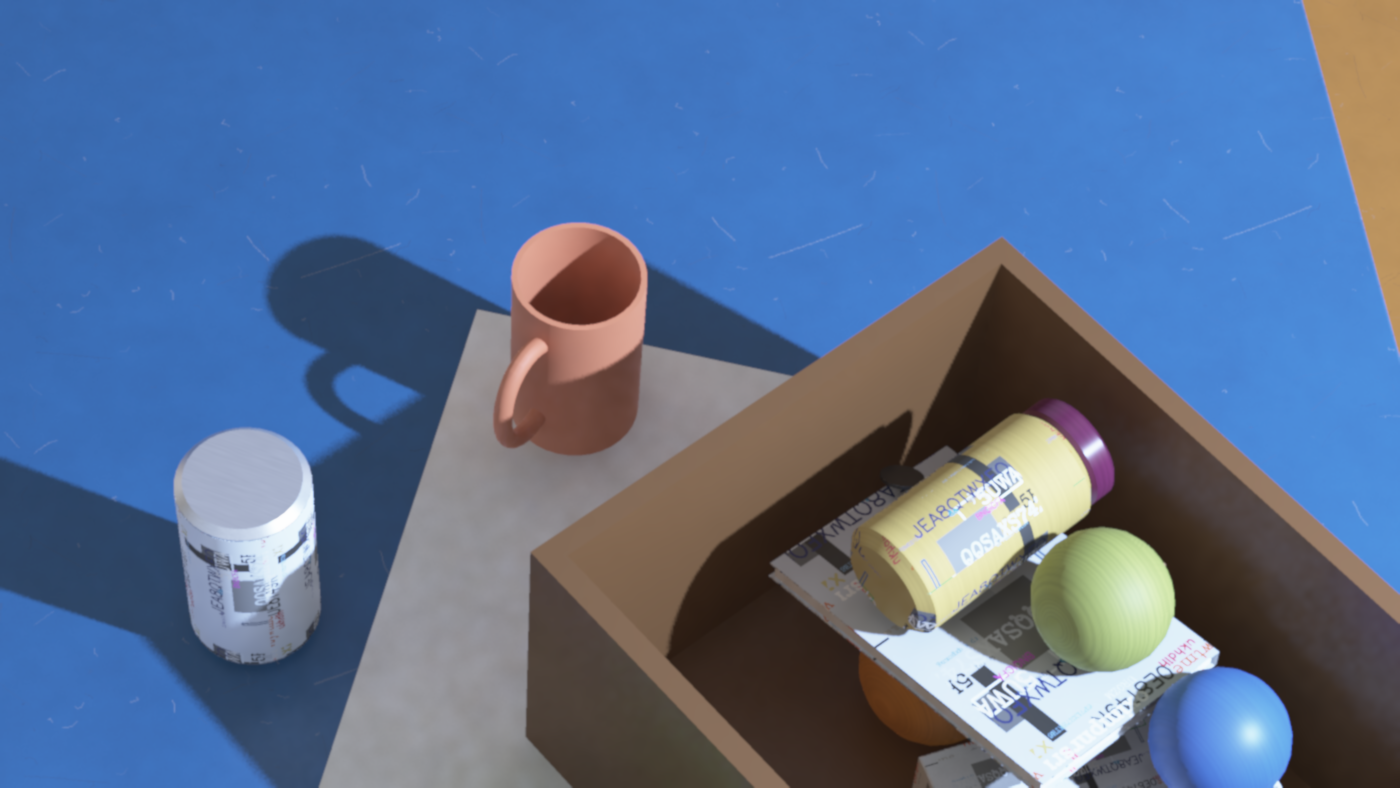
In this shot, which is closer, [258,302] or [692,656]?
[692,656]

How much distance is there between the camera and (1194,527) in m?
1.596

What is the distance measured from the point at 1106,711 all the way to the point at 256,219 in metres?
0.575

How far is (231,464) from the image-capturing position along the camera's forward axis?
61.91 inches

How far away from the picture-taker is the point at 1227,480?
5.087ft

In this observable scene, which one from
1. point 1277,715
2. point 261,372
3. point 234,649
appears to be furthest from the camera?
point 261,372

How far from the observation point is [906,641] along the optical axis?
61.56 inches

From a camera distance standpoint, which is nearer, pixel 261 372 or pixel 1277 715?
pixel 1277 715

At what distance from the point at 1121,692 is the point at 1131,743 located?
40 millimetres

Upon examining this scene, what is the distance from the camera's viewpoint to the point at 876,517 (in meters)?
1.547

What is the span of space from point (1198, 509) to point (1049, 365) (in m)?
0.106

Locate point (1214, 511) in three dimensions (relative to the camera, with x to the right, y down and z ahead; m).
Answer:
(0.248, 0.057, 1.574)

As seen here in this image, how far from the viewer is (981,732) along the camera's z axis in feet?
5.004

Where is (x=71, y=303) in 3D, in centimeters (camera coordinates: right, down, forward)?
(-34.2, -4.9, 177.5)

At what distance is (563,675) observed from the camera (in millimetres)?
1545

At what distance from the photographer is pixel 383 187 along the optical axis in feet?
6.019

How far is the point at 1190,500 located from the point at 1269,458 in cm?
18.8
